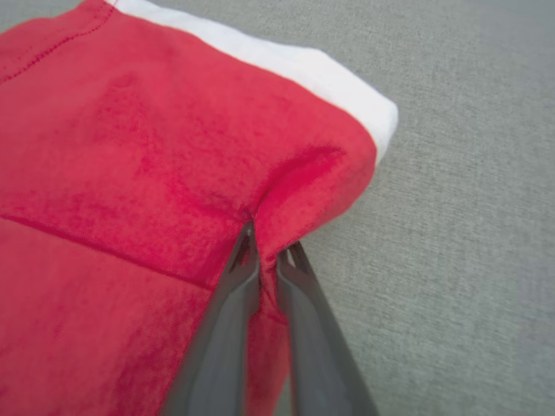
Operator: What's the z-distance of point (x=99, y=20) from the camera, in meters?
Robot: 0.154 meters
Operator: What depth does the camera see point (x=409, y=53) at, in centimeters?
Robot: 17.5 centimeters
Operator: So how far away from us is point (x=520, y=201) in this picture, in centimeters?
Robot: 13.9 centimeters
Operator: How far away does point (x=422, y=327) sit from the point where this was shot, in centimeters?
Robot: 11.6 centimeters
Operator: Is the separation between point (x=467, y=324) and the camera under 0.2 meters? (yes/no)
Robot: yes
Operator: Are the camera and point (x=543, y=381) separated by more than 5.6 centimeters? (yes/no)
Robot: yes
